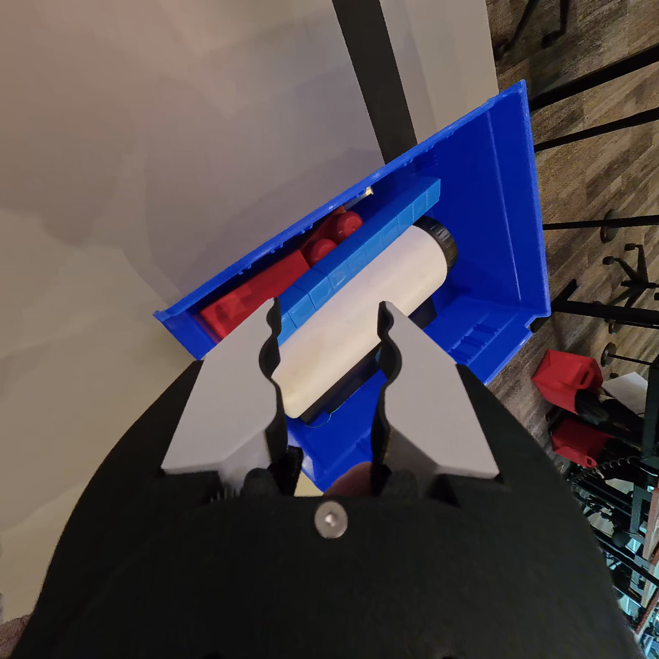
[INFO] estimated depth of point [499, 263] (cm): 29
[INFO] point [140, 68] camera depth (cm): 17
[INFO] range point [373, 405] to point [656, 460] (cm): 263
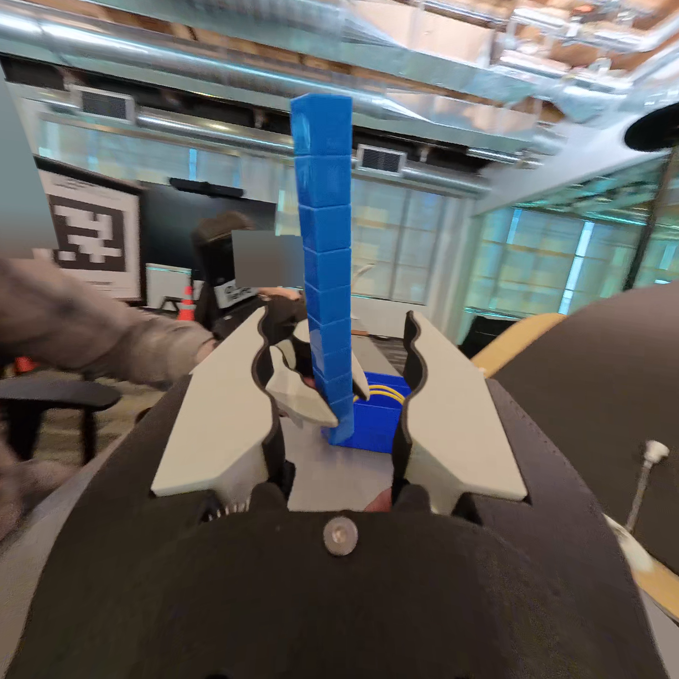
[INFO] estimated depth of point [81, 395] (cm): 56
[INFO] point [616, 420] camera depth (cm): 27
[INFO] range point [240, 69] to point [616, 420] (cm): 376
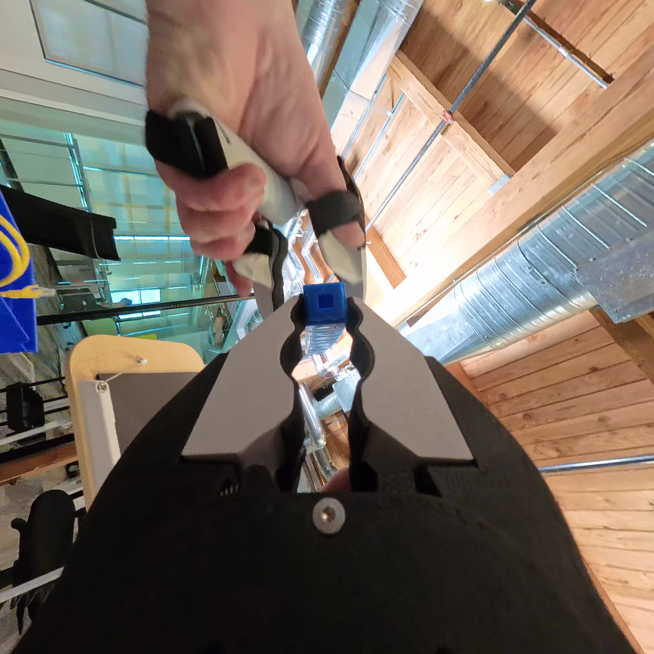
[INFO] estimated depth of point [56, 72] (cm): 345
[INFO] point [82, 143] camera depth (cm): 400
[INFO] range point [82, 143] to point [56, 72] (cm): 78
